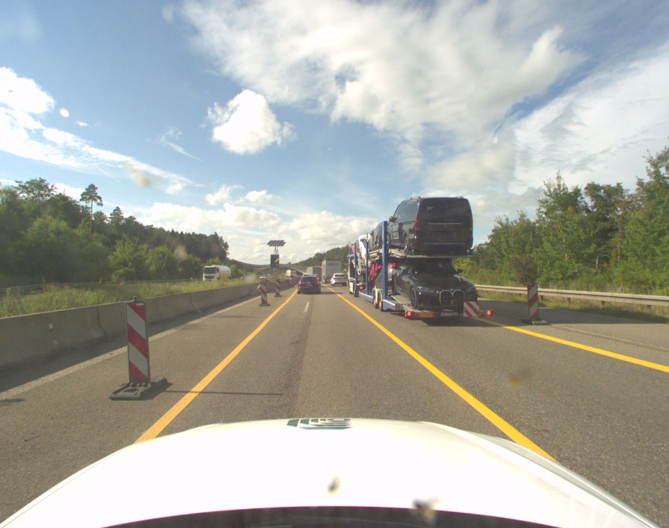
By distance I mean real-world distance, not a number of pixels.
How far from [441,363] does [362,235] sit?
1939 cm

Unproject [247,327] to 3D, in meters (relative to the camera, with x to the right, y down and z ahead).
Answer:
(-2.58, 1.83, 11.11)

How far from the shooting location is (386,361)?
6.83 m

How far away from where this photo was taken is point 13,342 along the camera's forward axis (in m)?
6.54

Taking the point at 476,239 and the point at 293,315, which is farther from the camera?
the point at 293,315

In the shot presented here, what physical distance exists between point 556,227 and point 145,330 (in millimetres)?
40654

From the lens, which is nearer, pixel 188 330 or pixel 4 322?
pixel 4 322

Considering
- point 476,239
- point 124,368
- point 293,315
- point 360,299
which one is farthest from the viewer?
point 360,299

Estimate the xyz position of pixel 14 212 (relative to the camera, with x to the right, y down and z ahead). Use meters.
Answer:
(-50.87, -7.95, 58.61)

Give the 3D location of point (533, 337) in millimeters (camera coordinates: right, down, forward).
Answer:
(4590, 1690, 9246)

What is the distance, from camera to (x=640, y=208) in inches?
1141

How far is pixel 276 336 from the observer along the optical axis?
9.50 meters

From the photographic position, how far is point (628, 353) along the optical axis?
7.42 m

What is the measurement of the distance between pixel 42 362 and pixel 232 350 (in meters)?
3.43

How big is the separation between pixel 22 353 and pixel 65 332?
53.4 inches

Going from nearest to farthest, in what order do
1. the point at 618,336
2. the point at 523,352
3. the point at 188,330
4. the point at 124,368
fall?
the point at 124,368, the point at 523,352, the point at 618,336, the point at 188,330

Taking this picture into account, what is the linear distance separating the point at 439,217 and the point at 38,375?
394 inches

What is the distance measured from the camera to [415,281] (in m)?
11.7

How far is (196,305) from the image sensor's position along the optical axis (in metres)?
16.6

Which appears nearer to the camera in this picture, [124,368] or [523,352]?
[124,368]

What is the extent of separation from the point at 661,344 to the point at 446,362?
5026 mm

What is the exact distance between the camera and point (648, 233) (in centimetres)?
2541

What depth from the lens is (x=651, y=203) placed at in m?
25.4
